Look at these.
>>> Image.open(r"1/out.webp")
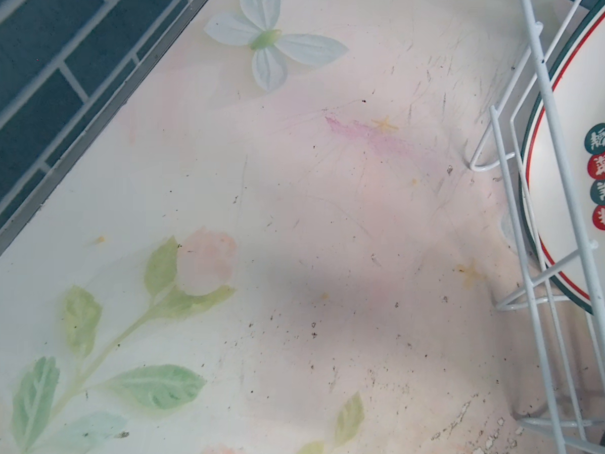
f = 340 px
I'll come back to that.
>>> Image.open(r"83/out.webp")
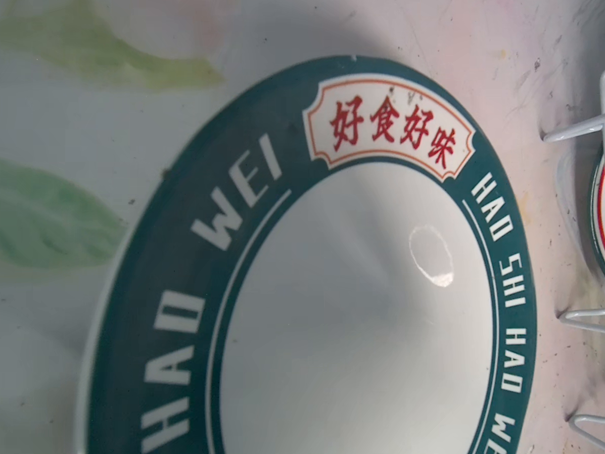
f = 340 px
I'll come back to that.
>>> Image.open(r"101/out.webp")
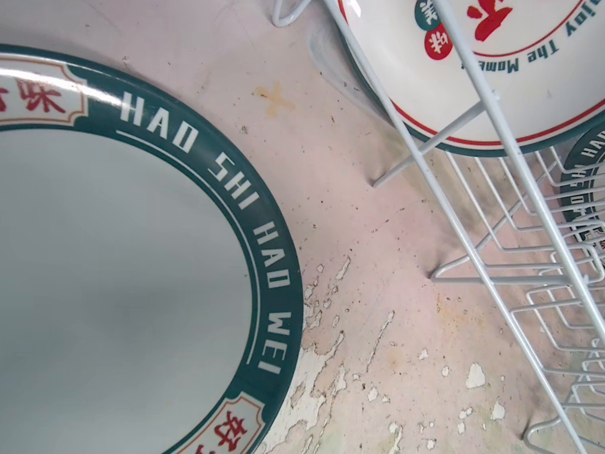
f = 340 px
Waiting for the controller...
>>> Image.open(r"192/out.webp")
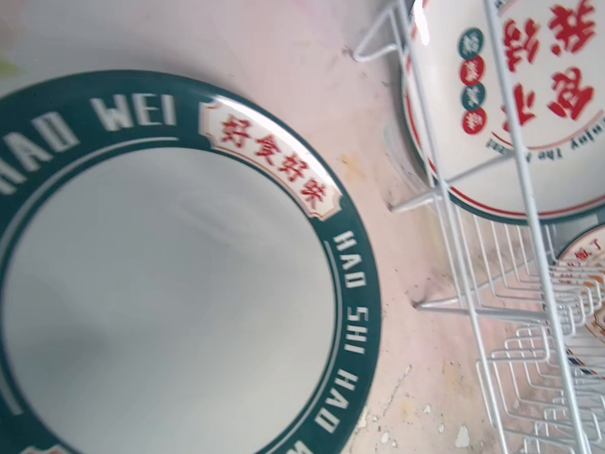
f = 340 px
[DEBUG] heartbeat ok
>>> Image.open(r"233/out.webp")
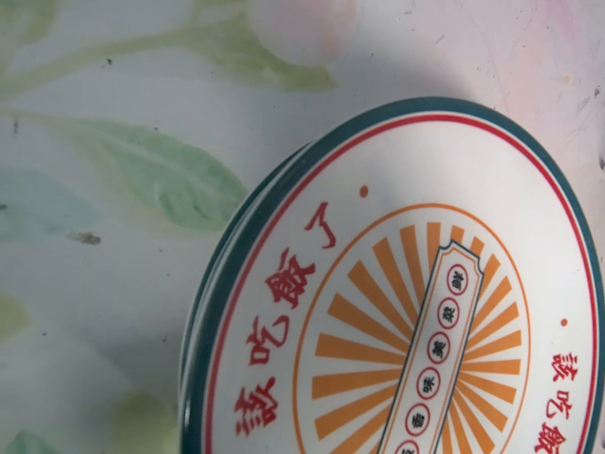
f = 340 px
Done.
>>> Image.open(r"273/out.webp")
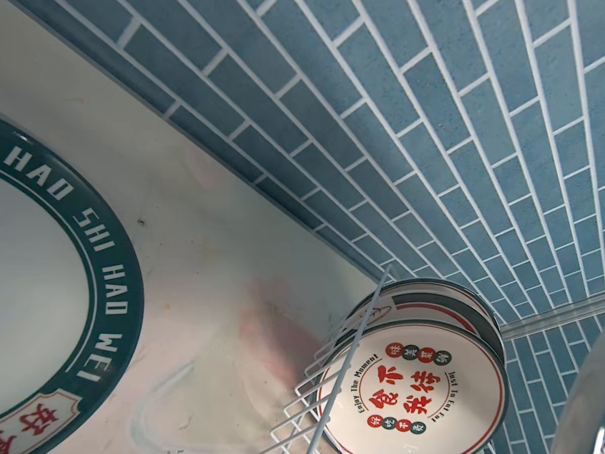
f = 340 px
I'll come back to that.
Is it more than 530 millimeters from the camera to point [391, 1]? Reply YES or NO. NO
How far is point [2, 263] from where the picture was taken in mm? 241
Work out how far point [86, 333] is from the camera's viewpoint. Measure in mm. 239
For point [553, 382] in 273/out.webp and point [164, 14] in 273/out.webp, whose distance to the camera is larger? point [553, 382] in 273/out.webp
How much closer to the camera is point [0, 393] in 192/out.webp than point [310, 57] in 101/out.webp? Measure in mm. 117
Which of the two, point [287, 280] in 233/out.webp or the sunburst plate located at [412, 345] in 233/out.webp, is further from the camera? sunburst plate located at [412, 345] in 233/out.webp
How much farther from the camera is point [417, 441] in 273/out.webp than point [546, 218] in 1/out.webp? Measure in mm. 92
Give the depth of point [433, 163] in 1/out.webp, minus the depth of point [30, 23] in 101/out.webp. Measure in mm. 88
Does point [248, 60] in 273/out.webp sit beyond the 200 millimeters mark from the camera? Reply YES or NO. YES
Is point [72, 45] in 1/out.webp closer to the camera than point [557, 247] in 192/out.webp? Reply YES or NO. YES
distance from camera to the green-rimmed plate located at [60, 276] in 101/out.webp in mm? 168
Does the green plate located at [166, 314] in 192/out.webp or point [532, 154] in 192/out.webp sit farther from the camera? point [532, 154] in 192/out.webp
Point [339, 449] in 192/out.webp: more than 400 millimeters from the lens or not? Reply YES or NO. NO
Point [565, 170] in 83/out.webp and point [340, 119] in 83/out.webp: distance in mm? 192
